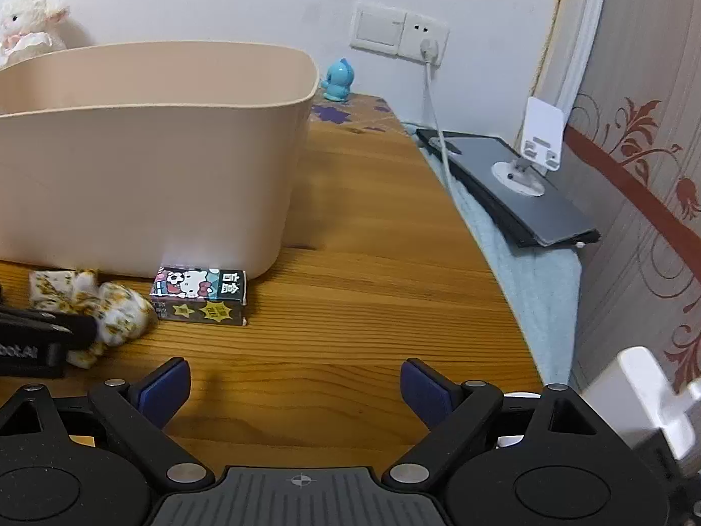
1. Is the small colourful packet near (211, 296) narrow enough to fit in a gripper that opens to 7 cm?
yes
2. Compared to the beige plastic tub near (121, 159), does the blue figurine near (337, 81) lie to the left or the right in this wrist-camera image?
right
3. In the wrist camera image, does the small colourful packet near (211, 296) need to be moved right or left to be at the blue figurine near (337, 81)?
right
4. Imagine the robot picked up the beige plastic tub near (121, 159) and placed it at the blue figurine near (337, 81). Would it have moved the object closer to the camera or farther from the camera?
farther
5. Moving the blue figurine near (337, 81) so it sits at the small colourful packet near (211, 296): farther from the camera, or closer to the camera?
closer
